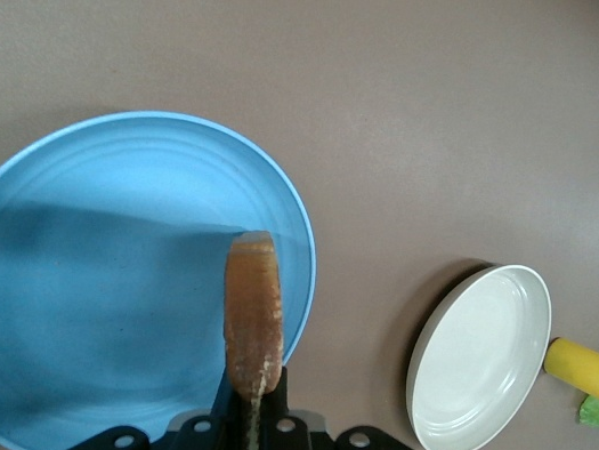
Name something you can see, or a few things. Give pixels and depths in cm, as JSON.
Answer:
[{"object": "bread slice", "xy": [252, 311], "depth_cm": 13.9}]

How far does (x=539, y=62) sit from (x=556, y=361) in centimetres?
34.5

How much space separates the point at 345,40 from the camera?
0.29 meters

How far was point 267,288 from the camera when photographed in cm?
14.4

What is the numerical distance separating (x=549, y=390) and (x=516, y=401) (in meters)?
0.12

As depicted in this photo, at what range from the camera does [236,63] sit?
25.4 cm

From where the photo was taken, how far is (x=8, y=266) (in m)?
0.21

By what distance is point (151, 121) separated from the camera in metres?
0.22

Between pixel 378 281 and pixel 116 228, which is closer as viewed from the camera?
pixel 116 228

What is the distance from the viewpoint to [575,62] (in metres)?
0.43

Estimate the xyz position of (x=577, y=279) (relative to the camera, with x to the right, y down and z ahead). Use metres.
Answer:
(0.333, 0.065, 0.539)

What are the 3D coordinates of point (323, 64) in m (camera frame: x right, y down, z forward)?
(0.015, -0.103, 0.284)

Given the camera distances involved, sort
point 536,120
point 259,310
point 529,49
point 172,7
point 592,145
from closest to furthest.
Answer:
point 259,310 < point 172,7 < point 529,49 < point 536,120 < point 592,145

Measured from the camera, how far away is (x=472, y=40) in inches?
13.78

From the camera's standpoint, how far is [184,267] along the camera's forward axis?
0.853 ft

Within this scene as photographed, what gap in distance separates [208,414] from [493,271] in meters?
0.34

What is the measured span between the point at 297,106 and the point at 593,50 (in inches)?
13.57

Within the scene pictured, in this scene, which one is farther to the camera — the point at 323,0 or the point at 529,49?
the point at 529,49
